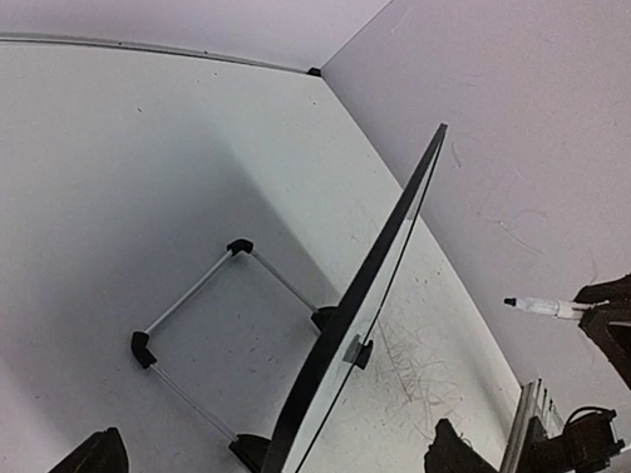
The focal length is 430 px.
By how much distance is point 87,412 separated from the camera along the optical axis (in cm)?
22.6

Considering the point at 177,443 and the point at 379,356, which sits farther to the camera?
the point at 379,356

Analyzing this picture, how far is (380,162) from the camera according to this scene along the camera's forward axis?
77.3cm

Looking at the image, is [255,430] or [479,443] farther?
[479,443]

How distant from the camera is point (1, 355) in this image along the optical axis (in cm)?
20.4

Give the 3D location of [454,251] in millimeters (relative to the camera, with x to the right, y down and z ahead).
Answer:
(261, 28, 773)

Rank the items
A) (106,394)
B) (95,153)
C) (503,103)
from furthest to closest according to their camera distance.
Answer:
(503,103) → (95,153) → (106,394)

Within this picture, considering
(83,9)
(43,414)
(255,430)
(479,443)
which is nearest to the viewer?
(43,414)

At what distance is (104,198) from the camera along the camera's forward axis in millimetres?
322

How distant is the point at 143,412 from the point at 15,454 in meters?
0.093

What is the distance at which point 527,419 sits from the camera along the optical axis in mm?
619

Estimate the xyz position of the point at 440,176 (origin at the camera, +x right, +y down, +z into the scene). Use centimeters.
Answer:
(23.3, -11.0, 76.5)

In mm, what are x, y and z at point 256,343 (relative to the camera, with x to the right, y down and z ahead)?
(-50, 91, 356)

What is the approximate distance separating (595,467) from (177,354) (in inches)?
23.38

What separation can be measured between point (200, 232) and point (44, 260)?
149 millimetres

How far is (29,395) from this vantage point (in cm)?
20.4

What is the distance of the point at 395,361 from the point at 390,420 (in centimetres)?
7.8

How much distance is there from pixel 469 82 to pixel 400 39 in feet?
0.519

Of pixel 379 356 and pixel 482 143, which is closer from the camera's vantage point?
pixel 379 356

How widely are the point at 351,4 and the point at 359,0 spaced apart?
0.018m

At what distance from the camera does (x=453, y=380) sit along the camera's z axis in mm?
544

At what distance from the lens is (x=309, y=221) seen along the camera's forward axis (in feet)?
1.672

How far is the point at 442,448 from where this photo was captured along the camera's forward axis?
87mm
